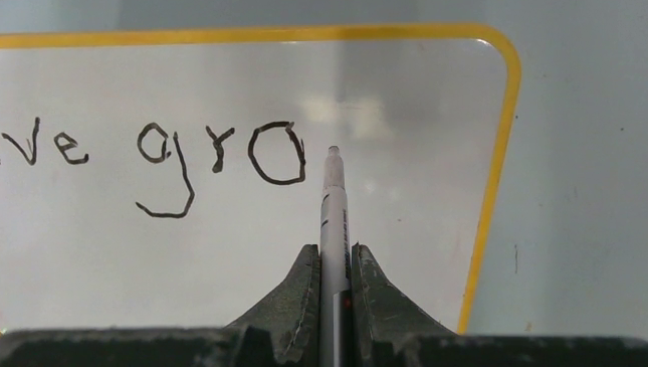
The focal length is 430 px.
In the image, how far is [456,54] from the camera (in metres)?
0.193

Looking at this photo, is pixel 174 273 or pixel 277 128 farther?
pixel 174 273

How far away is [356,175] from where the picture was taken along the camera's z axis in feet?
0.758

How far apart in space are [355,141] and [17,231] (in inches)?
8.44

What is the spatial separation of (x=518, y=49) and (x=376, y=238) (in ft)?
0.898

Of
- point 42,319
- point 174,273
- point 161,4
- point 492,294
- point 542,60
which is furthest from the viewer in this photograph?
point 161,4

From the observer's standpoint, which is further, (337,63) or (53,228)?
(53,228)

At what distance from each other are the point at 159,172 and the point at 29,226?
0.319ft

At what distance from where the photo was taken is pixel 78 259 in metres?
0.277

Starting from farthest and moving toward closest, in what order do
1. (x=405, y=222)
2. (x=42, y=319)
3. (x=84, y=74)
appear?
(x=42, y=319) → (x=405, y=222) → (x=84, y=74)

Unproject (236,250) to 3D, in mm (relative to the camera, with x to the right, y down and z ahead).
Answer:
(-53, 41, 265)

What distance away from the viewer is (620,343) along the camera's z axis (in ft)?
0.107

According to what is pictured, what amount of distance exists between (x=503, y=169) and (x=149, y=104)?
30.3 centimetres

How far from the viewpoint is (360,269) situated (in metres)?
0.113

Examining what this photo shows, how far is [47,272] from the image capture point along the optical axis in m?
0.284

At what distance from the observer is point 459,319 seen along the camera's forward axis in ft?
0.952

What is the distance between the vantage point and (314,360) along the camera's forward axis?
0.088m

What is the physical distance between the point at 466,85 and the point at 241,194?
0.427 feet

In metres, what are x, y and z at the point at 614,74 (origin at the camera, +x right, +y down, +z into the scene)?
(0.272, -0.102, 0.396)

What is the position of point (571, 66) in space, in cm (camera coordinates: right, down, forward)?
(23.4, -11.0, 40.2)

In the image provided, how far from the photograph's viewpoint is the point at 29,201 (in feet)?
0.833

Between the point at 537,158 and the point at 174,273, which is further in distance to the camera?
the point at 537,158

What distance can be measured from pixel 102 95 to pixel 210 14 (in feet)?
0.896
